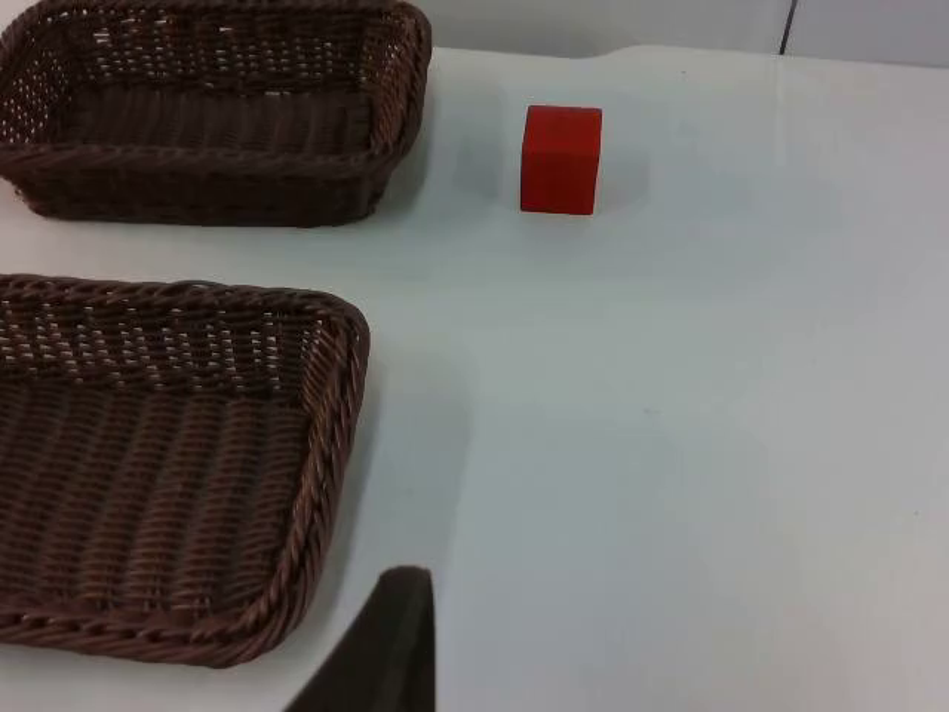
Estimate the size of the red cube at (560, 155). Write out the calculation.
Real span ≈ 6.7 cm
Edge pixels: (557, 212), (563, 107)
Span in the image = √((563 − 557)² + (212 − 107)²) = 105 px
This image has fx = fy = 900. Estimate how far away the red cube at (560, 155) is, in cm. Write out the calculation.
Distance from the camera = focal length × real span / span in the image = 900 × 6.7 / 105 = 57.4 cm
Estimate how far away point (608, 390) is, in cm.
50.1
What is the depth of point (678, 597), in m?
0.420
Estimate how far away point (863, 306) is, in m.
0.537
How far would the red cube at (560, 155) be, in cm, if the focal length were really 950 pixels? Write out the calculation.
Distance from the camera = focal length × real span / span in the image = 950 × 6.7 / 105 = 60.6 cm
